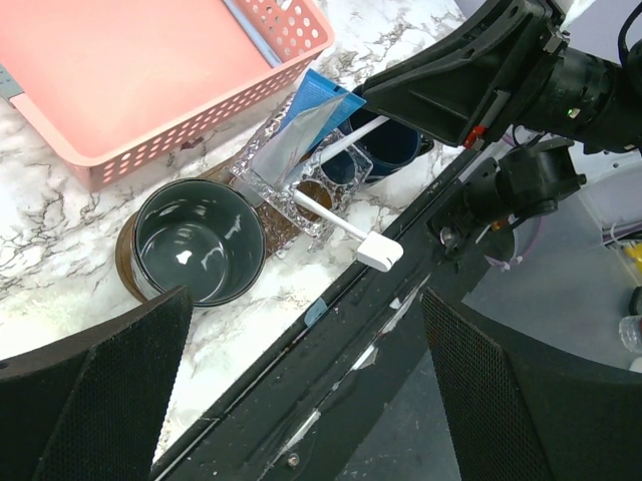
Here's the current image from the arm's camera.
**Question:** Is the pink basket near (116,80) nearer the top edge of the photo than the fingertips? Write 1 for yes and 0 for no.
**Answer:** 1

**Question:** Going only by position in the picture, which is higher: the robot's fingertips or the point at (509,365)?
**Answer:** the robot's fingertips

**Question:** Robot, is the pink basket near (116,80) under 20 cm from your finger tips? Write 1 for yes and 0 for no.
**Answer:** 0

